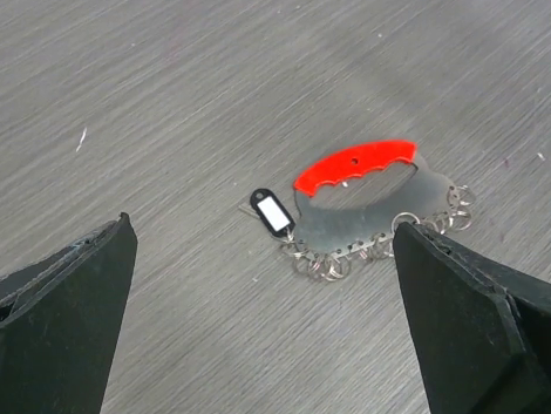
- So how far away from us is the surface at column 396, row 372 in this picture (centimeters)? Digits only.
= 34.8
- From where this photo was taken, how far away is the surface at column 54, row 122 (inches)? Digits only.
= 16.4
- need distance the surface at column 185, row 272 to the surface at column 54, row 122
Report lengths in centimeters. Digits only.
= 18.9
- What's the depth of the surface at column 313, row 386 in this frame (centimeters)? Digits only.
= 34.4
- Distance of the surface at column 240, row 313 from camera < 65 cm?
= Yes.
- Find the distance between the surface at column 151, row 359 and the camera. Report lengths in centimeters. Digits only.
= 34.9
